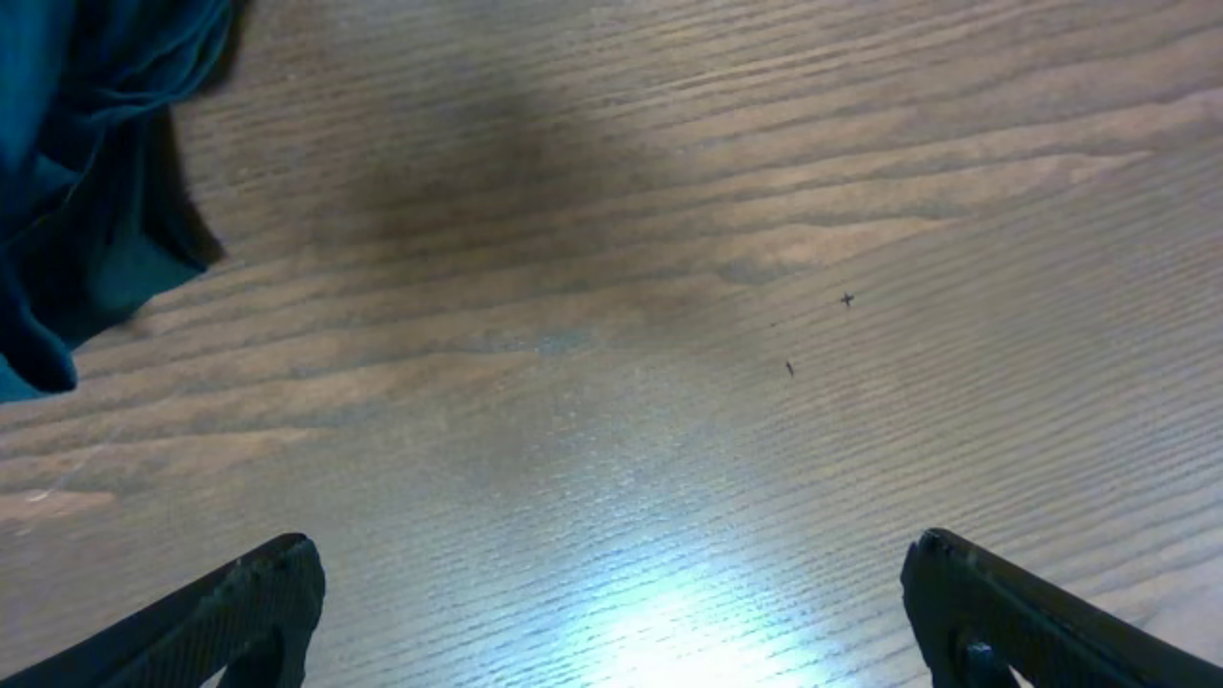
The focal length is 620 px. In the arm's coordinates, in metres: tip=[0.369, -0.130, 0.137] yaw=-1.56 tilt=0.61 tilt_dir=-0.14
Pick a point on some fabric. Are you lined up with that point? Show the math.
Fabric: pixel (104, 58)
Where the gripper would land if it went straight down: (573, 487)
Error right in the image ~ -0.142 m
Error up in the image ~ 0.127 m
Image right, in the arm's axes = (cos(yaw), sin(yaw)) = (cos(-1.56), sin(-1.56)) = (0.011, -1.000)
Image up, in the arm's axes = (-sin(yaw), cos(yaw)) = (1.000, 0.011)
Move = error right * image right + error up * image up = -0.142 * (0.011, -1.000) + 0.127 * (1.000, 0.011) = (0.125, 0.143) m
New position = tip + move = (0.369, -0.130) + (0.125, 0.143) = (0.494, 0.013) m
Distance to move = sqrt(0.125**2 + 0.143**2) = 0.190 m
Lined up (within 0.02 m)? 0.190 >= 0.02, so no
